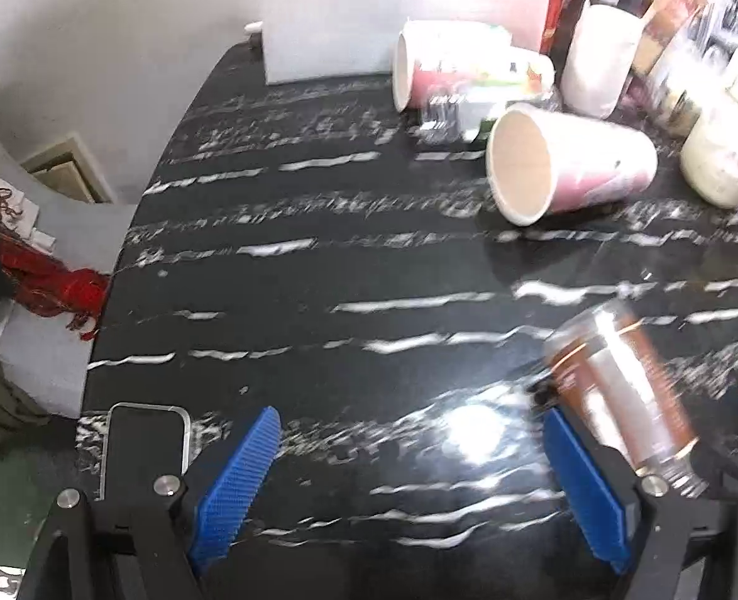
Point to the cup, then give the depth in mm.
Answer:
[620, 389], 162 mm

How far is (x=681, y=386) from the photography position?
20.8 cm

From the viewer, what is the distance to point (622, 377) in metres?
0.16

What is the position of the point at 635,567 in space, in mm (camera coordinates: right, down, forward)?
(45, 48, 43)

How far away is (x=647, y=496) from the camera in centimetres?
6.1

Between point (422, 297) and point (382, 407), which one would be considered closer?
point (382, 407)

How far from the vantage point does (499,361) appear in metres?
0.23

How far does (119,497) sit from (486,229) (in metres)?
0.34

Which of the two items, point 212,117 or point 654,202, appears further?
point 212,117

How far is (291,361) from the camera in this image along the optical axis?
24.6cm

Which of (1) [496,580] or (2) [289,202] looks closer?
(1) [496,580]

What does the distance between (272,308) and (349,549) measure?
16.6 centimetres

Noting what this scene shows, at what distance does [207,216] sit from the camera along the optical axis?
32.2 cm

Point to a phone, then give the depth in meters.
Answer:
(146, 446), 0.213 meters

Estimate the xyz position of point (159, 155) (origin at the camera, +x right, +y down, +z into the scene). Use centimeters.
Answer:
(-49.1, -32.5, 75.5)

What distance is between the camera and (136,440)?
215mm

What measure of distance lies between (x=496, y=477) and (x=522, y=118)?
0.24 metres

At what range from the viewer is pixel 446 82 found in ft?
1.06

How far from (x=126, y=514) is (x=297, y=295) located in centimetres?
21.4
